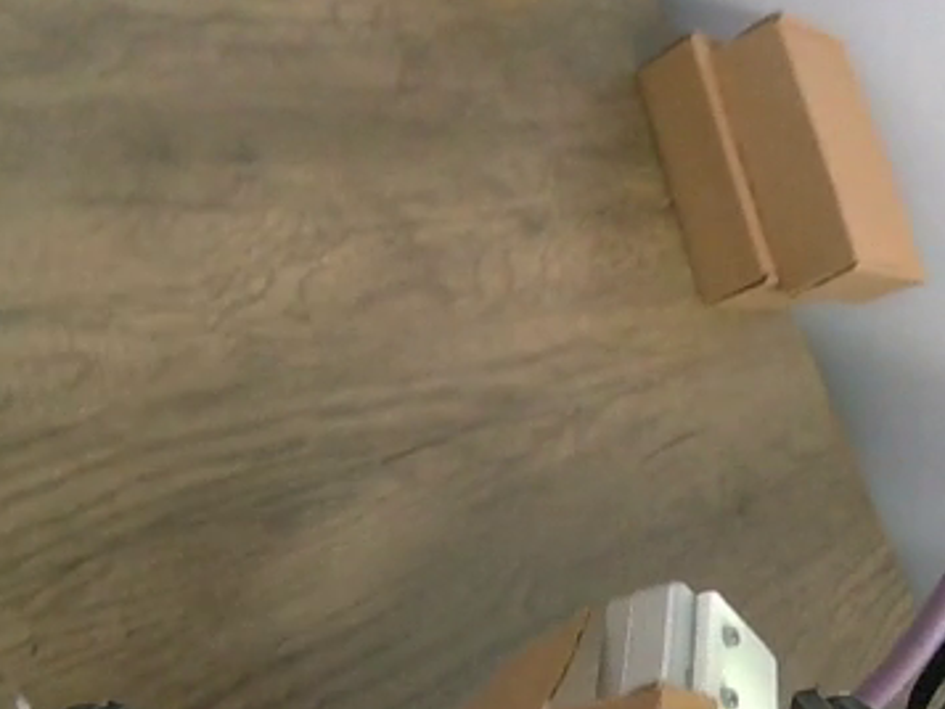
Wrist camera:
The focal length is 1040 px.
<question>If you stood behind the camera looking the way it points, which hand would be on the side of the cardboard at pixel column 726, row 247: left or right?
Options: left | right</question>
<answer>right</answer>
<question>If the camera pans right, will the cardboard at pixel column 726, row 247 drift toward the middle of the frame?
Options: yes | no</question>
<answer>yes</answer>
